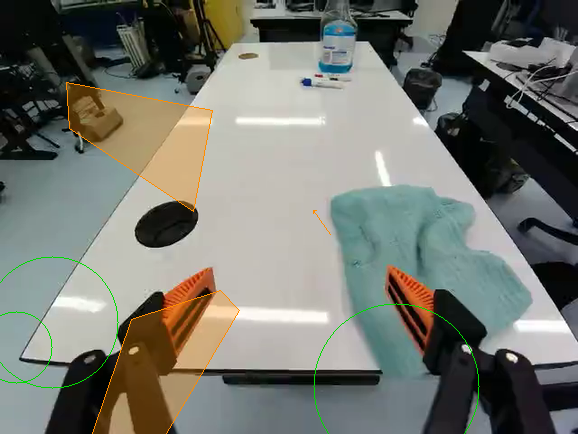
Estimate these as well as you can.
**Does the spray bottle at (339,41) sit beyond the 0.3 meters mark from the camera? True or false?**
True

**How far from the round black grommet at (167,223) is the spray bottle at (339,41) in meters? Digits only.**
0.725

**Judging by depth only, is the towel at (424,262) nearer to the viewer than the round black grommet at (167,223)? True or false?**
True

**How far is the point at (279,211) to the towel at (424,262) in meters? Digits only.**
0.210

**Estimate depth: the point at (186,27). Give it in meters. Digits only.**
2.730

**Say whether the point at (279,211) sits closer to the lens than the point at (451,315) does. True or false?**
False

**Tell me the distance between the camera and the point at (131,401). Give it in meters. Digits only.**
0.085

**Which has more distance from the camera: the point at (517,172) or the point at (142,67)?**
point at (142,67)

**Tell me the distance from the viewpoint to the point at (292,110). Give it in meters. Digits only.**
0.562

